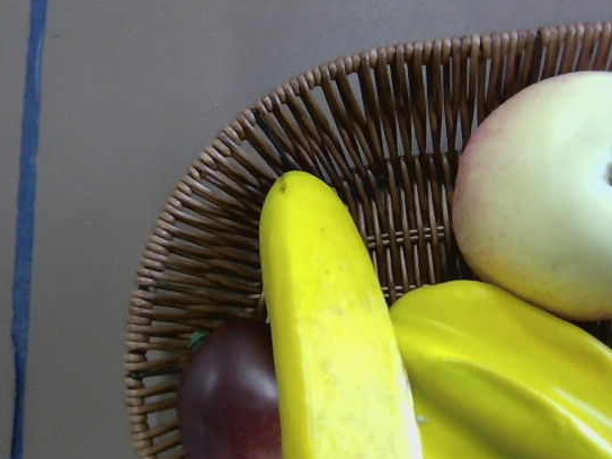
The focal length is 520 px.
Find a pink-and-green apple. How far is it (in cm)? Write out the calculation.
Location: (556, 200)
Edges: (556, 77), (556, 312)
Size in the image = 312 - 77 = 235 px
Actual size ≈ 7.4 cm
Distance from the camera = focal length · actual size / size in the image = 520 · 7.4 / 235 = 16.4 cm
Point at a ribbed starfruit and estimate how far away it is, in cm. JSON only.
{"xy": [541, 423], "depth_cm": 14.7}
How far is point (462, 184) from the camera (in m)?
0.178
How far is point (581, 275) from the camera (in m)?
0.151
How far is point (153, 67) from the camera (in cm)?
26.1
